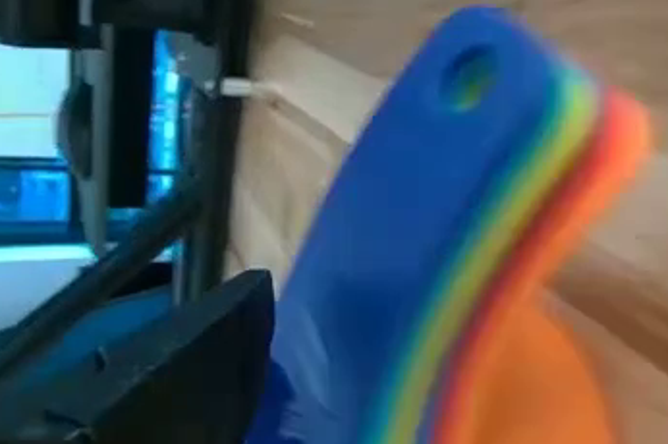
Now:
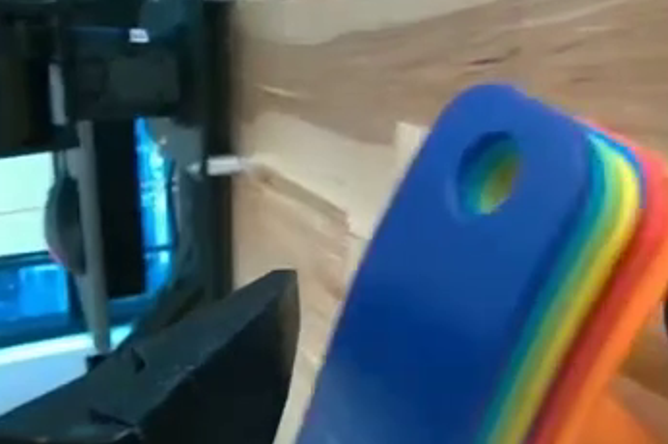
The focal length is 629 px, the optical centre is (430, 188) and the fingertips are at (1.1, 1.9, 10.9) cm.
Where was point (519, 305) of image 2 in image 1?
[468, 201]
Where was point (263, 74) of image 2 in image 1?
[286, 2]
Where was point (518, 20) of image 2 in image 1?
out of view
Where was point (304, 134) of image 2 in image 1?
[317, 64]
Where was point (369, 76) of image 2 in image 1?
[387, 13]
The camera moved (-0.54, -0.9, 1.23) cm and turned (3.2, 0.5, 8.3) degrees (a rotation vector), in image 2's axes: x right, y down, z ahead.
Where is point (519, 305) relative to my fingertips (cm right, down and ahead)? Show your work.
In image 1: (468, 201)
Lens distortion: small
With the camera's turn undone = (468, 201) rotated by (-3.2, -0.5, -8.3) degrees = (467, 231)
Parallax in y = 231 - 305 = -74 px
Pixels from centre = 231 - 188 = 43 px
Depth = (focal length · move down - pixels from centre · move ahead) / parallax = (629 · (-0.9) - 43 · 1.23) / (-74) = (-566.1 - 52.89) / (-74) = -618.99 / (-74) = 8.4 cm
Right of the camera = (x - centre x) · depth / focal length = (519 - 430) · 8.4 / 629 = 1.2 cm
Down from the camera = (y - centre y) · depth / focal length = (305 - 188) · 8.4 / 629 = 1.6 cm
Offset = (right, down, depth) - fingertips = (1.2, 1.6, 8.4) - (1.1, 1.9, 10.9) = (0.1, -0.3, -2.5) cm
Would closing now pinch that exact spot? maybe
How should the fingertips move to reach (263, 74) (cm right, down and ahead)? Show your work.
In image 1: (286, 2)
Lens distortion: small
With the camera's turn undone = (286, 2) rotated by (-3.2, -0.5, -8.3) degrees = (260, 62)
Parallax in y = 62 - 74 = -12 px
Pixels from centre = 62 - 188 = -126 px
Depth = (focal length · move down - pixels from centre · move ahead) / parallax = (629 · (-0.9) - (-126) · 1.23) / (-12) = (-566.1 - (-154.98)) / (-12) = -411.12 / (-12) = 34.3 cm
Right of the camera = (x - centre x) · depth / focal length = (263 - 430) · 34.3 / 629 = -9.1 cm
Down from the camera = (y - centre y) · depth / focal length = (74 - 188) · 34.3 / 629 = -6.2 cm
Offset = (right, down, depth) - fingertips = (-9.1, -6.2, 34.3) - (1.1, 1.9, 10.9) = (-10.2, -8.1, 23.4) cm
Would closing now pinch that exact spot? no
